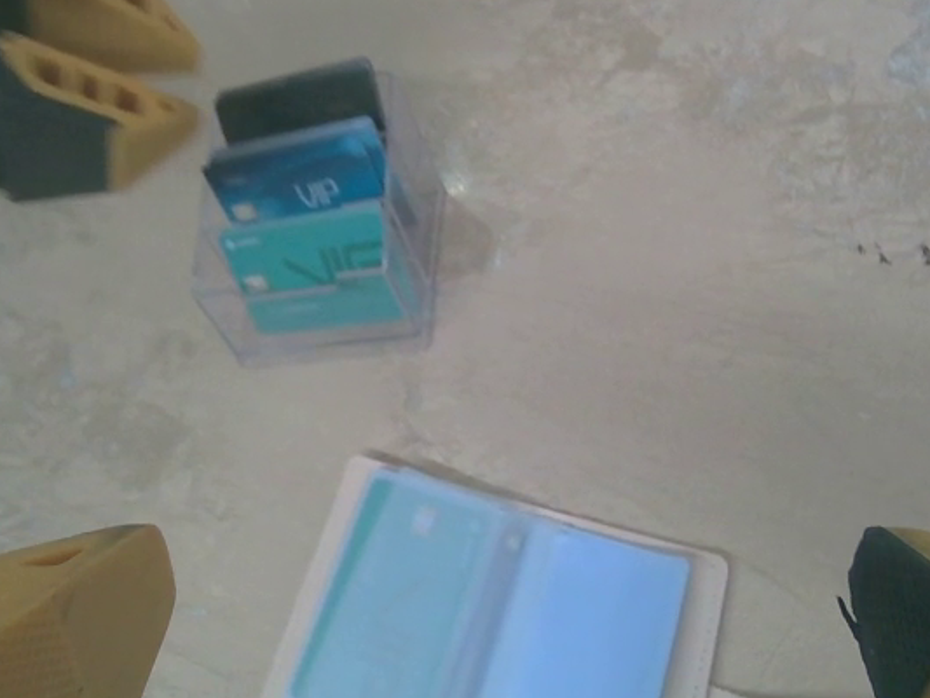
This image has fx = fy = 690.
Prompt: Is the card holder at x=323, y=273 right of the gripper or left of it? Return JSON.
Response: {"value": "left"}

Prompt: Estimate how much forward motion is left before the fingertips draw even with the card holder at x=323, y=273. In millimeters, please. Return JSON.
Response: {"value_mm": 227}

